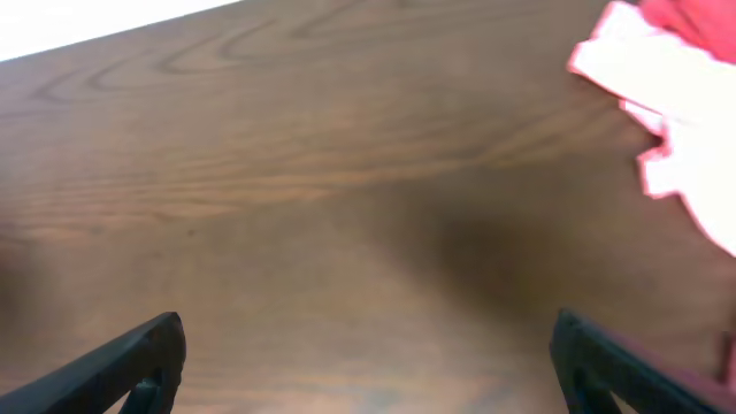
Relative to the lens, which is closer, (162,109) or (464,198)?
(464,198)

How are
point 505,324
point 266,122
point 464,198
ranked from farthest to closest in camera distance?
point 266,122
point 464,198
point 505,324

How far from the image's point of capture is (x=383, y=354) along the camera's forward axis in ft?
0.944

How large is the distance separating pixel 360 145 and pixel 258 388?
237 mm

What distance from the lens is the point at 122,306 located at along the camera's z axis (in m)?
0.354

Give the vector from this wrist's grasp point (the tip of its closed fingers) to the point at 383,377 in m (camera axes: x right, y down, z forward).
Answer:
(0.014, 0.095, 0.186)

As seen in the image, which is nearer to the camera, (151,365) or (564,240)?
(151,365)

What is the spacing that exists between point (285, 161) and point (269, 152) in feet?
0.081

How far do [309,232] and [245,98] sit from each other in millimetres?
202

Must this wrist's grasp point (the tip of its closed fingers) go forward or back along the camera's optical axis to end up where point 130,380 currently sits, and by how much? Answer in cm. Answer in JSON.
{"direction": "back", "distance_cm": 2.0}

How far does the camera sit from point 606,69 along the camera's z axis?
13.56 inches

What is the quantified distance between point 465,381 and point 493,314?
53 millimetres

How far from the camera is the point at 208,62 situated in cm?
48.6

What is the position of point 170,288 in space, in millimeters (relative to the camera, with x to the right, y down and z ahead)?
(-184, 78, 352)

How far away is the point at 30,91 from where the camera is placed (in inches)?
21.34

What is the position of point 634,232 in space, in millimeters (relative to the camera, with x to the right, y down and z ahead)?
(212, 22, 290)

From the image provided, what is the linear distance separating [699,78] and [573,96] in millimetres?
103

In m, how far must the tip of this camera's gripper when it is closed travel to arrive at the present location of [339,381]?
0.217

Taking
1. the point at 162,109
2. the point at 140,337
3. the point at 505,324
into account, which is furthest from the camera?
the point at 162,109

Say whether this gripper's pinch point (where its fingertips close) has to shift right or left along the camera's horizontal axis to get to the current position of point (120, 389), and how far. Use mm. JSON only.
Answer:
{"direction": "left", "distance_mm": 47}

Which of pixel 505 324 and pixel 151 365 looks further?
pixel 505 324

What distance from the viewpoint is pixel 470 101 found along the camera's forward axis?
1.231 feet

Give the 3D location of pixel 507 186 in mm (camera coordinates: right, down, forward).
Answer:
(126, -16, 328)

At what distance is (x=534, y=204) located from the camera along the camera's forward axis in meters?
0.316

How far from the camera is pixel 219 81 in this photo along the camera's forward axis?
466 millimetres

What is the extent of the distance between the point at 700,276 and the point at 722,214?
4.9 centimetres

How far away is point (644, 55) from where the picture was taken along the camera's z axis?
353 millimetres
